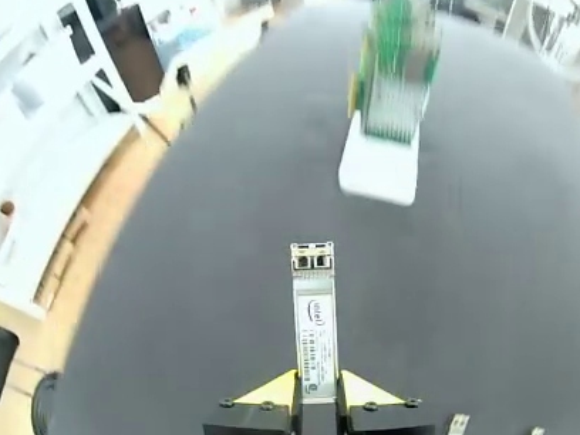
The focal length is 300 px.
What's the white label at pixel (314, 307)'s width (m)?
0.013 meters
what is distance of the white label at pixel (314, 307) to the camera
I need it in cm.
11.0 centimeters
